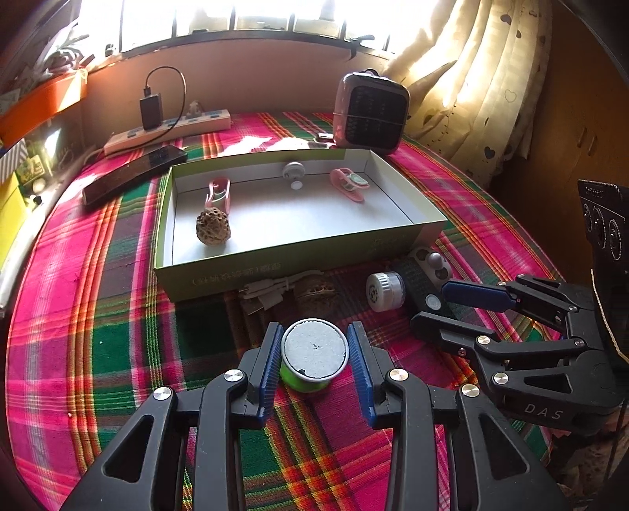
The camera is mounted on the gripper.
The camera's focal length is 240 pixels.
distance from the surface at x=362, y=120 to the surface at x=299, y=164 is roughly 15.5 centimetres
Of the power strip at x=196, y=124 and the open green box at x=275, y=258, nearest the camera position is the open green box.
Going straight from the small heater at x=370, y=111 to the walnut at x=212, y=226 covers 28.9 centimetres.
Looking at the walnut at x=212, y=226 and the small heater at x=370, y=111, the camera sits closer to the walnut.
When the white knob at x=292, y=172 and the surface at x=362, y=120 are compared by camera distance, the farther is the surface at x=362, y=120.
The distance between the lens and the surface at x=308, y=289 is 14.5 centimetres.
